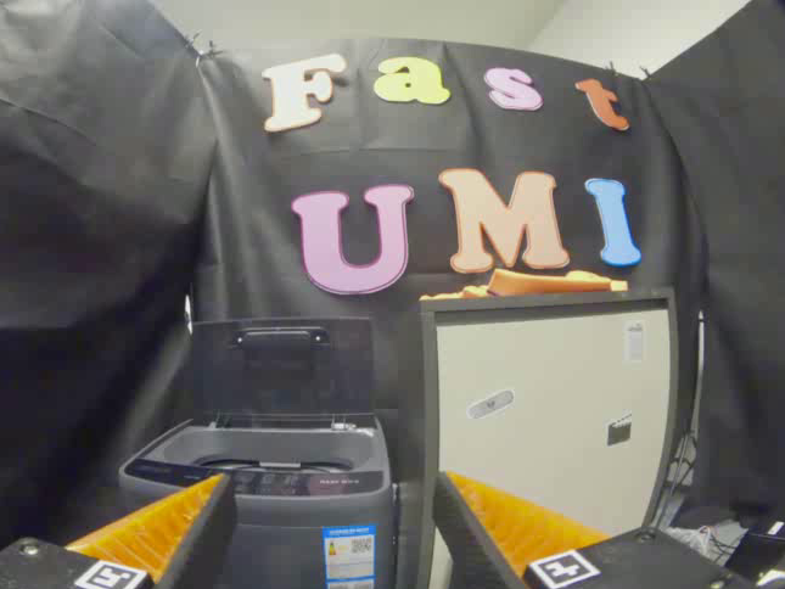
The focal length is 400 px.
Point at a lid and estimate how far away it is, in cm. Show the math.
Location: (284, 366)
Opposite edges: (192, 366), (371, 366)
Apparent span = 371 - 192 = 179 px
Actual span ≈ 33.7 cm
Distance from the camera = focal length * actual span / apparent span = 400 * 33.7 / 179 = 75.3 cm
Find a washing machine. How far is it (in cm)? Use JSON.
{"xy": [284, 431], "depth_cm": 69.1}
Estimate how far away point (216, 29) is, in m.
1.028
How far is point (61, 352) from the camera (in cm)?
51.4
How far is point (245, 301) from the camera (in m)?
0.942
